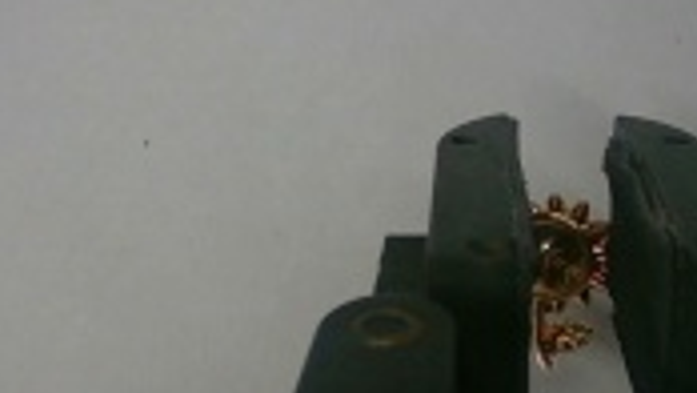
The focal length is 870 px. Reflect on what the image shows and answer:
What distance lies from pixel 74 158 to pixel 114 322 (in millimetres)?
31

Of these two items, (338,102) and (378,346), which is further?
(338,102)

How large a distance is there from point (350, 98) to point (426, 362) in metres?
0.079

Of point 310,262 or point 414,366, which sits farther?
point 310,262

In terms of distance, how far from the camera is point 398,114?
0.138 meters

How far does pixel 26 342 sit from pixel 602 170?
103 mm

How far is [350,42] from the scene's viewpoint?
14.4cm

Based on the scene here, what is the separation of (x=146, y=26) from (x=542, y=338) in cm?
9.6

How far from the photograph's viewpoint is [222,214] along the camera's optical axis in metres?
0.148

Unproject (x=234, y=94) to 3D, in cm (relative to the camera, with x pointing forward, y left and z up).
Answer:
(15.1, 1.9, 1.7)

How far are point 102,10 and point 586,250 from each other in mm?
105

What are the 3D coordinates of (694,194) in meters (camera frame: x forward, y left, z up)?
(0.081, -0.034, 0.000)

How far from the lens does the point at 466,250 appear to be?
7.8 cm

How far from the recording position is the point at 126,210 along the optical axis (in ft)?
0.511

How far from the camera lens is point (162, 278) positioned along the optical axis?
15.0 cm

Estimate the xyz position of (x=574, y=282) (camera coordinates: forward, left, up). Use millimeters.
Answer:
(102, -27, -10)

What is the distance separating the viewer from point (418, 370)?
0.068 metres

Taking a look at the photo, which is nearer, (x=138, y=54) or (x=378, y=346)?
(x=378, y=346)

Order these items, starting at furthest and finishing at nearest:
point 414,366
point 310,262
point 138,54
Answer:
point 138,54 > point 310,262 > point 414,366

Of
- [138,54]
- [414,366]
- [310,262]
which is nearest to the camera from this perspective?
[414,366]

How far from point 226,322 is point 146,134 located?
0.121 ft

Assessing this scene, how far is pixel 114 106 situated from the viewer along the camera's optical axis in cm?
16.1

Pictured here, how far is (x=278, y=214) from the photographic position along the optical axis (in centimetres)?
14.4
